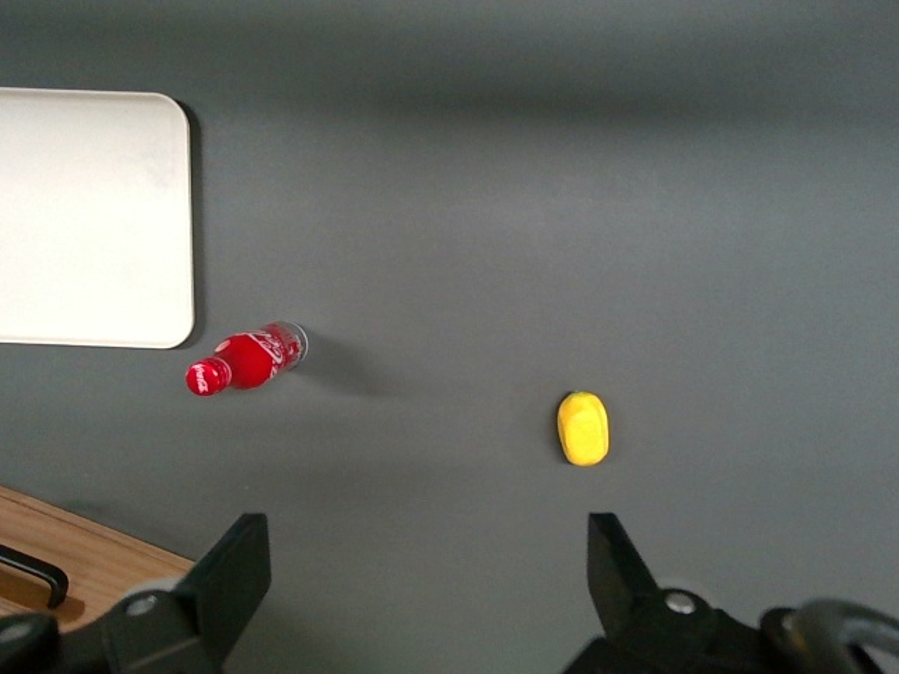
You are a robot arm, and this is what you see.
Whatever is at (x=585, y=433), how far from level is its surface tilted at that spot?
roughly 3°
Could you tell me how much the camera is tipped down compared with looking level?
roughly 83°
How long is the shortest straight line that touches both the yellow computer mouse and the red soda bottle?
roughly 27cm
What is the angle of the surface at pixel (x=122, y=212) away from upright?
roughly 90°
